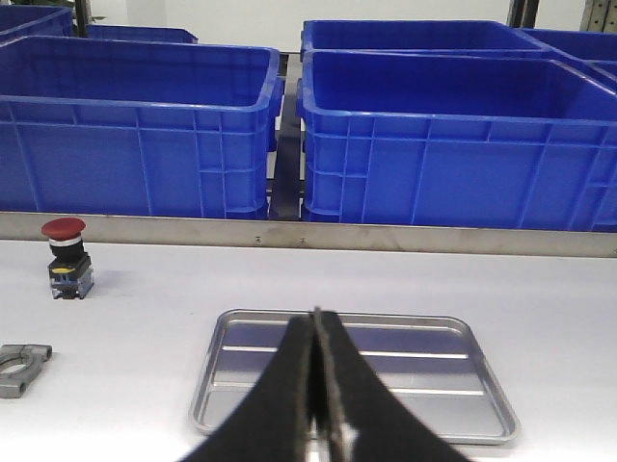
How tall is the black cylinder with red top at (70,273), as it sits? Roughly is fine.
8 cm
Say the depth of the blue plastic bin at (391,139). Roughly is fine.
55 cm
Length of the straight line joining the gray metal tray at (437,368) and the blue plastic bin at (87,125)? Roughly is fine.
45 cm
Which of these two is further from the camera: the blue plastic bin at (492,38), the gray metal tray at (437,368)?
the blue plastic bin
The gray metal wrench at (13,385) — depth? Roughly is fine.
36 cm
